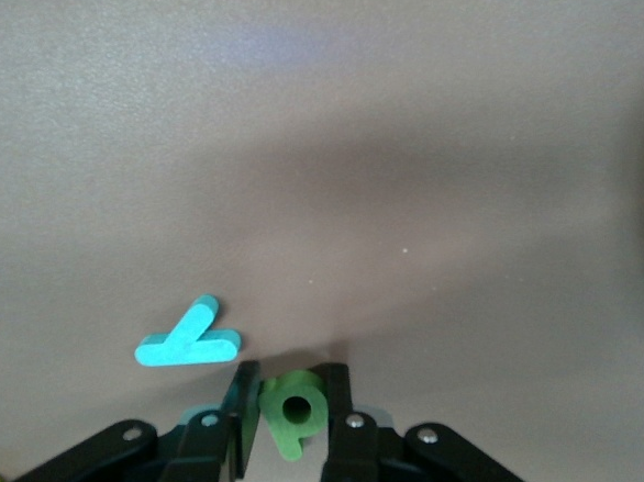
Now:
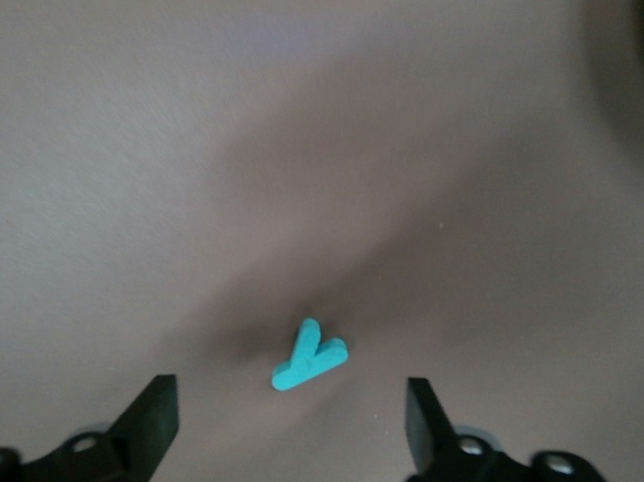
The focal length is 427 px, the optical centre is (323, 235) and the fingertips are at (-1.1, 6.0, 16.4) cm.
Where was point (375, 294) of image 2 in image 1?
[298, 298]
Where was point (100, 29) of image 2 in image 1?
out of view
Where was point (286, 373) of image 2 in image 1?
[155, 347]
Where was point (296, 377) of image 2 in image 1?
[164, 356]
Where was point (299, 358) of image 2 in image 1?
[178, 336]
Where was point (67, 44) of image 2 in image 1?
out of view
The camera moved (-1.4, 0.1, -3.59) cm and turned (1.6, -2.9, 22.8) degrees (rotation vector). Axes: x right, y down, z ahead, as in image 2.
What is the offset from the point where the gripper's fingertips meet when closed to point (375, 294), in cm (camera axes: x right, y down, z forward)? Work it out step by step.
Same point in image 1: (298, 298)
Lens distortion: small
With the camera's turn undone = (298, 298) rotated by (-1.6, 2.9, -22.8) degrees = (348, 310)
Disparity in x = 348 - 375 = -27 px
Pixels from centre = 348 - 323 = 25 px
Depth = (focal length * move right - pixels from centre * move ahead) / disparity = (427 * (-1.4) - 25 * (-3.59)) / (-27) = (-597.8 - (-89.75)) / (-27) = -508.05 / (-27) = 18.8 cm
Right of the camera = (x - centre x) * depth / focal length = (375 - 323) * 18.8 / 427 = 2.3 cm
Down from the camera = (y - centre y) * depth / focal length = (294 - 235) * 18.8 / 427 = 2.6 cm
From the fingertips = (right, down, depth) - fingertips = (2.3, 2.6, 18.8) - (-1.1, 6.0, 16.4) = (3.4, -3.4, 2.4) cm
Between the fingers? no
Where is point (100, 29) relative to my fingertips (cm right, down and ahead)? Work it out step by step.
Same point in image 1: out of view, so can't triangulate
Depth by eye: about 15.6 cm
Right of the camera: about -8.3 cm
Down from the camera: about -7.7 cm
From the fingertips = (right, down, depth) - fingertips = (-8.3, -7.7, 15.6) - (-1.1, 6.0, 16.4) = (-7.2, -13.7, -0.8) cm
Between the fingers? no
